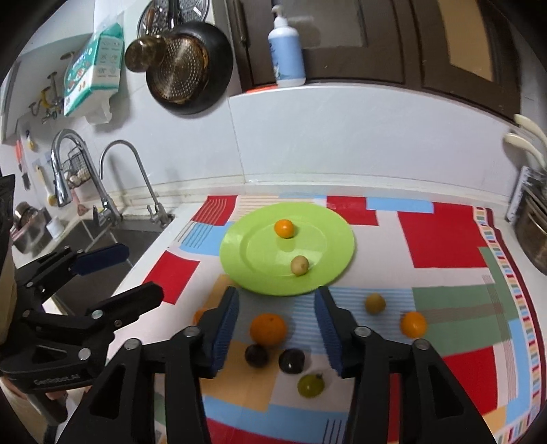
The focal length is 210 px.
(1) How much more remote from the camera is the green plate at pixel (239, 246) than the pale round fruit at pixel (300, 265)?
Solution: 0.07 m.
(2) Give me the range from the camera to the surface at (175, 184).
Solution: 0.53 m.
(3) How much deeper does the surface at (371, 233) sit in the image than the surface at (406, 312)?
Solution: 0.13 m.
